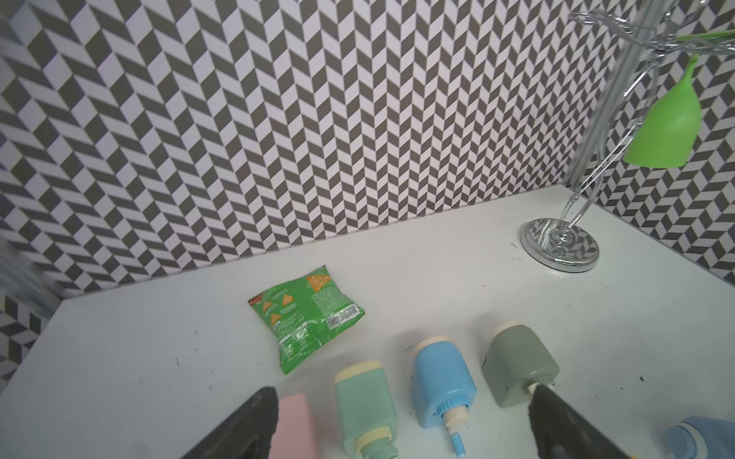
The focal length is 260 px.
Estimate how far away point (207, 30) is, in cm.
33.1
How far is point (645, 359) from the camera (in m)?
0.37
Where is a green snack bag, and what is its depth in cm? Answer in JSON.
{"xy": [304, 317], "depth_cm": 36.6}
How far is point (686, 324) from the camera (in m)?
0.42
